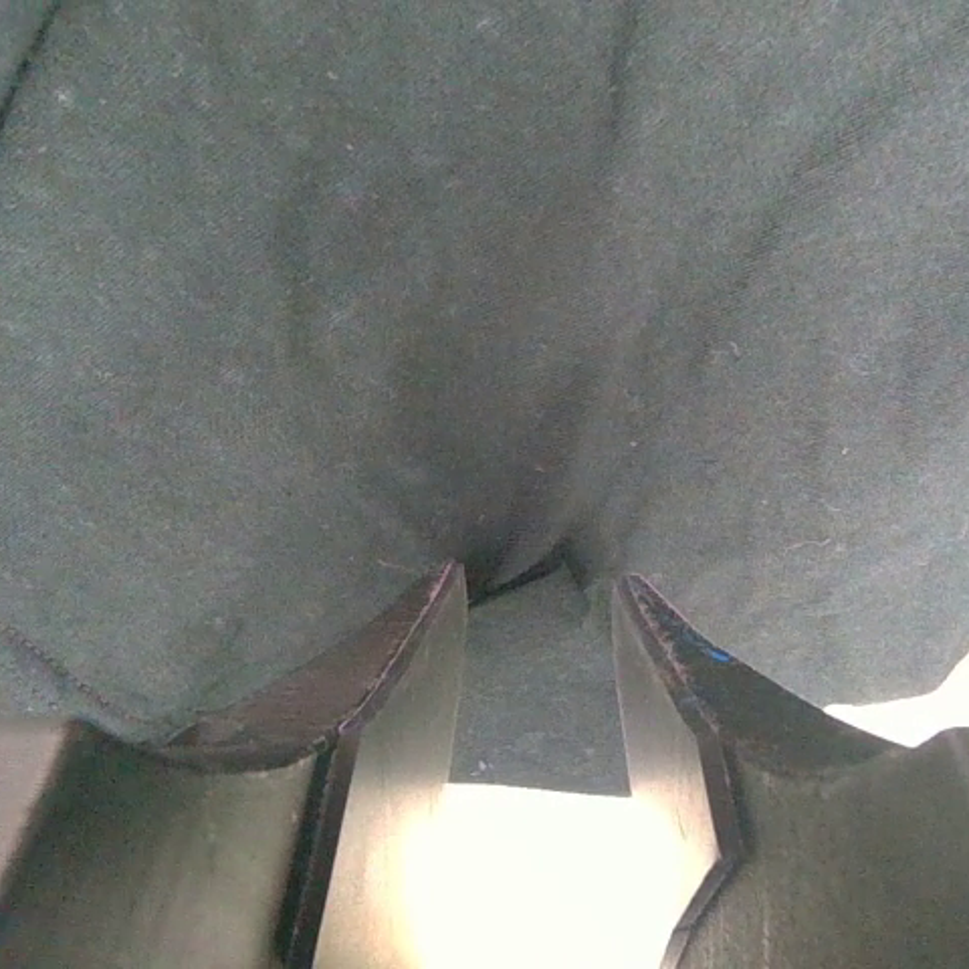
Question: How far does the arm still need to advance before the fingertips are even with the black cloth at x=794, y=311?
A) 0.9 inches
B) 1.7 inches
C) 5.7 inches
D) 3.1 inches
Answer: A) 0.9 inches

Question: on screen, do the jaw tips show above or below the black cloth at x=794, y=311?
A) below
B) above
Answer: A) below

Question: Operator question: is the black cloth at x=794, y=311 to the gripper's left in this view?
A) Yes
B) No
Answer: B) No

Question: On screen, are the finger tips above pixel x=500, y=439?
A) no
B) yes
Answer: A) no

